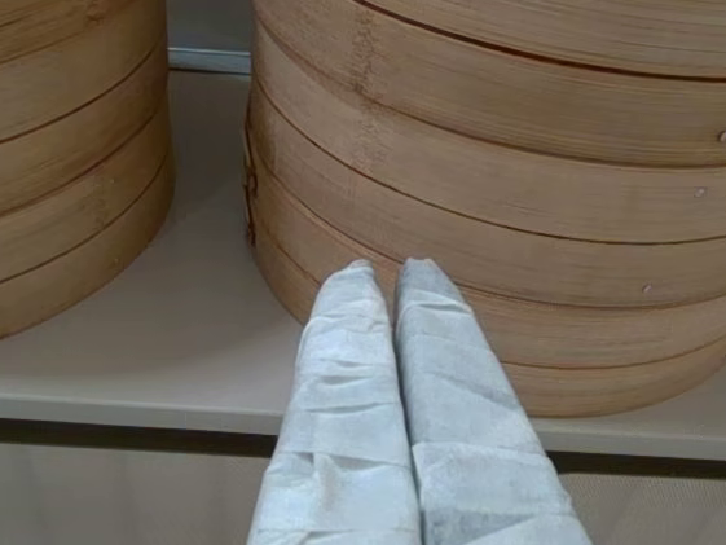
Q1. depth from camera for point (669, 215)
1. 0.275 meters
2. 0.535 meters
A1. 1.

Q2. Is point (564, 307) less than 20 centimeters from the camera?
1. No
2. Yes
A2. 1.

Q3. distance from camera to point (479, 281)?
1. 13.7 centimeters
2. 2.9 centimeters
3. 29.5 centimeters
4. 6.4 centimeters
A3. 3.

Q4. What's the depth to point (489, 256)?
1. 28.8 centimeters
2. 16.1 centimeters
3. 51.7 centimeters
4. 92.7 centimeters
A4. 1.

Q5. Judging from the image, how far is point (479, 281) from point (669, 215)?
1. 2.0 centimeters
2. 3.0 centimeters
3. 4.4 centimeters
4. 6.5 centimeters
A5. 4.

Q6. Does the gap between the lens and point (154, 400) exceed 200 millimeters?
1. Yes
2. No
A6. 1.

